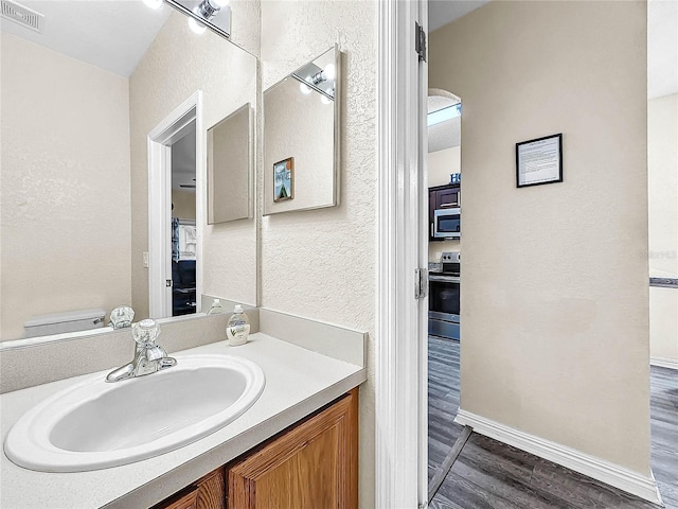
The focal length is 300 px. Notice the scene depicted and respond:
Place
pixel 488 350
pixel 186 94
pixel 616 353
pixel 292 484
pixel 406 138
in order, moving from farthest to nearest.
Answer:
pixel 488 350 > pixel 616 353 > pixel 186 94 > pixel 406 138 > pixel 292 484

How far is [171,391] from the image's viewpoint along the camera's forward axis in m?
0.87

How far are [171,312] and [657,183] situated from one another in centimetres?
396

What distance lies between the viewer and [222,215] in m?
1.26

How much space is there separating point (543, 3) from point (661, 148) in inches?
87.1

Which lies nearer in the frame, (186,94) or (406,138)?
(406,138)

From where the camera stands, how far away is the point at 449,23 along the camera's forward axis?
1977mm

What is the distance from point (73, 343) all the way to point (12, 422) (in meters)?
0.25

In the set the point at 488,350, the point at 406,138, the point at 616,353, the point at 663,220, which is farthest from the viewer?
the point at 663,220

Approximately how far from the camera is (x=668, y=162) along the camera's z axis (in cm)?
271

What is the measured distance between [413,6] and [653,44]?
2.51 m

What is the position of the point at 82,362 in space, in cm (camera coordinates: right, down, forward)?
(-71, 30, 84)

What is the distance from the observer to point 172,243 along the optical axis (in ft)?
3.61

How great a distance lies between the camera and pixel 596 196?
1.46 m

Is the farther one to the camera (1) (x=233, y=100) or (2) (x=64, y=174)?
(1) (x=233, y=100)

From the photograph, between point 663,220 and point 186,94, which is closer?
point 186,94

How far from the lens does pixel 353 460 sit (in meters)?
0.90

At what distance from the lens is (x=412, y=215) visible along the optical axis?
3.03 feet

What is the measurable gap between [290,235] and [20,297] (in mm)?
759

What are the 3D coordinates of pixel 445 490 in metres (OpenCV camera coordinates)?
(0.49, 1.08, 1.39)

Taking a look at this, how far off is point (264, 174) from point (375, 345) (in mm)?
829

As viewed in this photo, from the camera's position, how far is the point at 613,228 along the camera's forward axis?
142 centimetres

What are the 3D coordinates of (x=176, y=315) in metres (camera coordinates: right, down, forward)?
(-0.57, 0.21, 1.06)
